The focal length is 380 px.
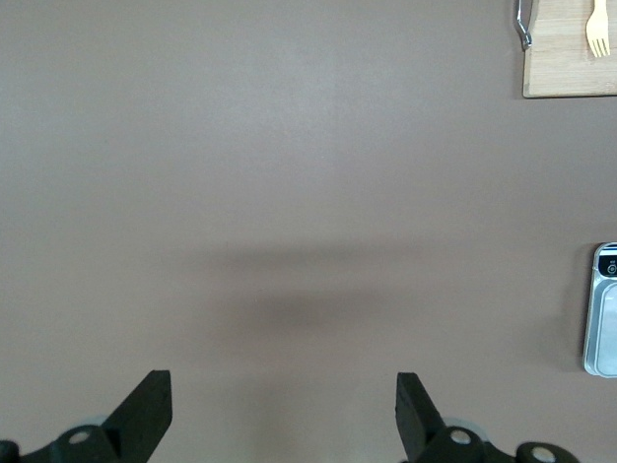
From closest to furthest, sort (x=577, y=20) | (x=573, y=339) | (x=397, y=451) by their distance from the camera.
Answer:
1. (x=577, y=20)
2. (x=573, y=339)
3. (x=397, y=451)

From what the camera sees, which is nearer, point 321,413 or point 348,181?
point 348,181

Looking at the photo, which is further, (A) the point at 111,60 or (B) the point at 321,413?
(B) the point at 321,413

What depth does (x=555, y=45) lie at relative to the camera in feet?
1.612

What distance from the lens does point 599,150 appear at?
0.519m

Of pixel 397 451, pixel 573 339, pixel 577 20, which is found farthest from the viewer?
pixel 397 451

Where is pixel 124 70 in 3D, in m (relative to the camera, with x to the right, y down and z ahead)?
(-0.244, -0.214, 0.507)

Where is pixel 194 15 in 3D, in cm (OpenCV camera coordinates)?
(-14.7, -27.9, 49.4)

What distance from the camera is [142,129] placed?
0.521m

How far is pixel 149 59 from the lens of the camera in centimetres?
50.4

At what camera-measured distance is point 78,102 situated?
515mm

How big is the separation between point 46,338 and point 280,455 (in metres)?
0.409

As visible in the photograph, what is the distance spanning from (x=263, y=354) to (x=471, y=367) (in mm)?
320

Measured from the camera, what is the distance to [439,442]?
0.104 meters

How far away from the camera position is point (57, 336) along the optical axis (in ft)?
1.896

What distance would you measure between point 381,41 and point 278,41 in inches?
5.30

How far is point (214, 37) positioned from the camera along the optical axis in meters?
0.499

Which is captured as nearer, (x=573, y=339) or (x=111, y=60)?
(x=111, y=60)

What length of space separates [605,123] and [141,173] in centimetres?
63.8

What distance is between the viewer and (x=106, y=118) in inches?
20.42

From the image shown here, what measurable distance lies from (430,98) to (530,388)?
1.532 ft

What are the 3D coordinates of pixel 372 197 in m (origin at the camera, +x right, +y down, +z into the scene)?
(0.089, -0.047, 0.534)

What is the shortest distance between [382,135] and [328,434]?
18.48 inches
